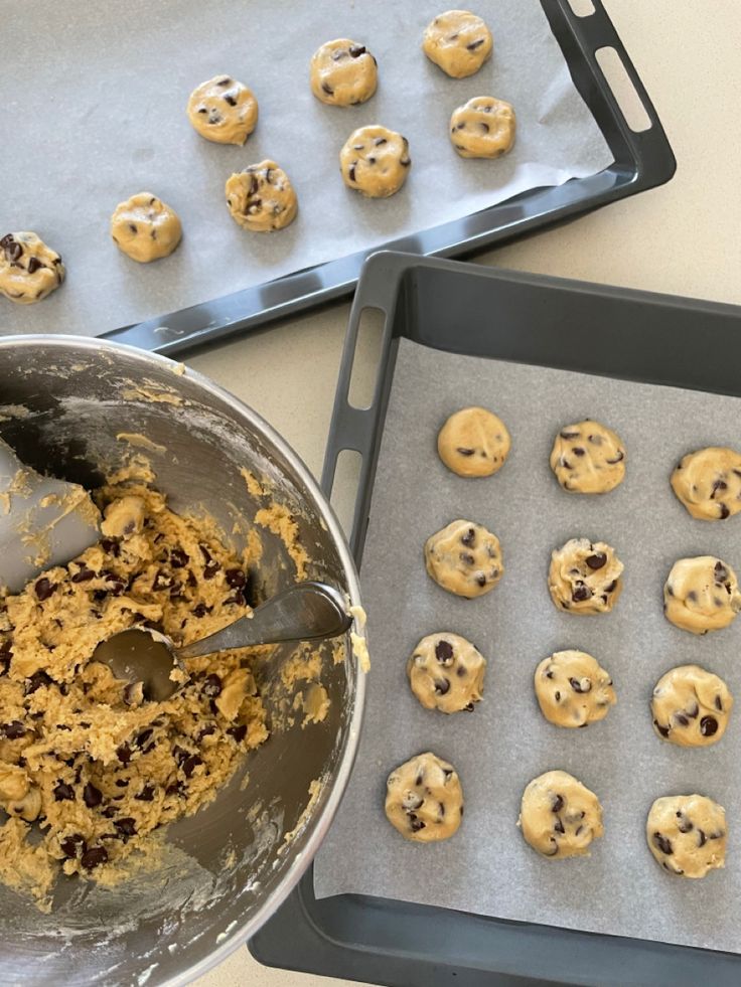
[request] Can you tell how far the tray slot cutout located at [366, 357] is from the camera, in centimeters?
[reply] The camera is 85.2cm from the tray slot cutout located at [366, 357].
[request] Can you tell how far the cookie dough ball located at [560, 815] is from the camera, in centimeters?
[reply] The camera is 78.0cm from the cookie dough ball located at [560, 815].
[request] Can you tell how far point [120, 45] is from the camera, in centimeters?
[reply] The camera is 90.3cm from point [120, 45].
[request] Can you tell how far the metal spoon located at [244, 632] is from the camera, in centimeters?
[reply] The camera is 66.9cm from the metal spoon located at [244, 632].
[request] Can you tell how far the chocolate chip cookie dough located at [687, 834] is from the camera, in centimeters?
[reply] The camera is 78.4cm from the chocolate chip cookie dough located at [687, 834].
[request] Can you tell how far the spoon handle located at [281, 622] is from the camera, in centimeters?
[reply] The camera is 65.7cm from the spoon handle located at [281, 622].
